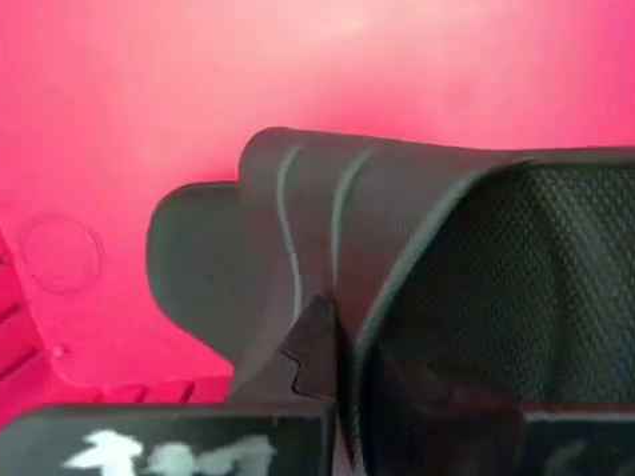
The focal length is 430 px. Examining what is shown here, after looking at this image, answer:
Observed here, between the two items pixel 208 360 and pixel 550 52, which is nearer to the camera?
pixel 550 52

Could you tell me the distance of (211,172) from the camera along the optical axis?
24.5 centimetres

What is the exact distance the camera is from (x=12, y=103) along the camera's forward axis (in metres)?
0.24

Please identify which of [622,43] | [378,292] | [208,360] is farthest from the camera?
[208,360]

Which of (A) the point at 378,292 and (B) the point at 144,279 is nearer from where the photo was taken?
(A) the point at 378,292

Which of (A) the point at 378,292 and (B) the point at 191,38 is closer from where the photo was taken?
(A) the point at 378,292

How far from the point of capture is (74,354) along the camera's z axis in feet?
0.93

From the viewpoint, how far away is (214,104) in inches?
9.25

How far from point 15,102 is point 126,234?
9.4 centimetres

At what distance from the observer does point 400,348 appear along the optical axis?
0.07 m

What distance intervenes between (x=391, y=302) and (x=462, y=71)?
173mm

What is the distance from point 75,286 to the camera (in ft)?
0.86

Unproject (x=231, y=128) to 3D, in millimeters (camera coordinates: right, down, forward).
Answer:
(-48, -61, 238)

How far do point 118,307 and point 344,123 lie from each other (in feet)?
0.59

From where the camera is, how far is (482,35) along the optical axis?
21.4cm

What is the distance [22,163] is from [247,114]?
13.6cm

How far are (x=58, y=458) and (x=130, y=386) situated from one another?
0.933 ft

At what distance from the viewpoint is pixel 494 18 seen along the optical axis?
214 mm

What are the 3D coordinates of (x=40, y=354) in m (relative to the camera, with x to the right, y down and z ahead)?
(-0.188, 0.079, 0.282)

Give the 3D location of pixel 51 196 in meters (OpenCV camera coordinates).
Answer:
(-0.157, -0.024, 0.247)

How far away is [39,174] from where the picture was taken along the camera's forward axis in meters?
0.24

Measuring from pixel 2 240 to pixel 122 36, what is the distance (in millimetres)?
150

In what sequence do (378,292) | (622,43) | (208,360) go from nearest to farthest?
(378,292)
(622,43)
(208,360)
